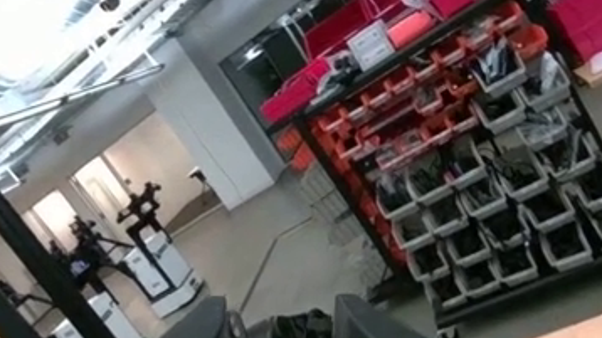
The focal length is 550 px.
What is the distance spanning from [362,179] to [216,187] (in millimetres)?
3217

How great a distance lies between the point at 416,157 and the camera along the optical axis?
230.8 centimetres

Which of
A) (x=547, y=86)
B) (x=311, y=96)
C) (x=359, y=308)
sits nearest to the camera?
(x=359, y=308)

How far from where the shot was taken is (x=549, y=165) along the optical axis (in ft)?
7.214

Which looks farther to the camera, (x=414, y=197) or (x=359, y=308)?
(x=414, y=197)

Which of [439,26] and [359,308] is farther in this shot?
[439,26]

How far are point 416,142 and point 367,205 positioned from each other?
0.494 meters

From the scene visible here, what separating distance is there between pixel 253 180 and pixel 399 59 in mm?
3596

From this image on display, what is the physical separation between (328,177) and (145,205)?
2.688 metres

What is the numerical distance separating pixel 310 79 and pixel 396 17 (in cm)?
49.4

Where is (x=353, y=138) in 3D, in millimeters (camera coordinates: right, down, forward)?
(214, -123, 2382)

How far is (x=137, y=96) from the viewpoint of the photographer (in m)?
5.378

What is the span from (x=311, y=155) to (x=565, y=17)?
3.886ft

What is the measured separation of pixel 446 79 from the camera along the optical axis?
7.207 ft

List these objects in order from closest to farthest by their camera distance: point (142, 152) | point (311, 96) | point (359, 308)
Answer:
point (359, 308) < point (311, 96) < point (142, 152)

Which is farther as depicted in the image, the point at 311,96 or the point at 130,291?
the point at 130,291

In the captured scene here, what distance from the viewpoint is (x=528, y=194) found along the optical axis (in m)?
2.206

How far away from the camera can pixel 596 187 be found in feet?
7.301

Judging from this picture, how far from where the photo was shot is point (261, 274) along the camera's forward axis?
4353 mm

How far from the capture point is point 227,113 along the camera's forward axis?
217.88 inches

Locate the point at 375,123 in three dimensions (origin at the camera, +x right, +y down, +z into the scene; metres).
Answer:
(0.296, -0.180, 2.328)

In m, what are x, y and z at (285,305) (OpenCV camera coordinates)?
(-0.111, 0.906, 3.565)

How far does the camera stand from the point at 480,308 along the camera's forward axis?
2332 mm
